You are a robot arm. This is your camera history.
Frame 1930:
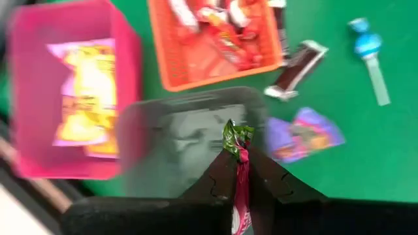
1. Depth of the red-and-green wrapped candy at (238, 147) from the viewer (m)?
Roughly 0.099 m
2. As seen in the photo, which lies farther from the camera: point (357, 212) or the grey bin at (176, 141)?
The grey bin at (176, 141)
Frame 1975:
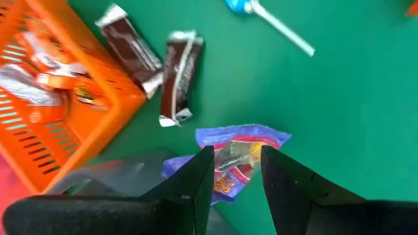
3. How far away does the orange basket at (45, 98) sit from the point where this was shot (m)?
Roughly 0.188 m
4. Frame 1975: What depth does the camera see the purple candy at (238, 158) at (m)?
Roughly 0.158 m
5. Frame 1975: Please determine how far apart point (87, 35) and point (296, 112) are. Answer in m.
Roughly 0.180 m
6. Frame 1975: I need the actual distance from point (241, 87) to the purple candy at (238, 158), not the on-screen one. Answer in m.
Roughly 0.055 m
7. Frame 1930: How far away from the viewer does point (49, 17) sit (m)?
Roughly 0.235 m
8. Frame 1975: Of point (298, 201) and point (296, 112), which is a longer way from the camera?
Point (296, 112)
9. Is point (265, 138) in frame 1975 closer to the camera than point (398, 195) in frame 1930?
Yes
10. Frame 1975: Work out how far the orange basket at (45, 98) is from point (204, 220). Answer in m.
Roughly 0.192 m
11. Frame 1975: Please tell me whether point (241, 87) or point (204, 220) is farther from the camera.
Point (241, 87)
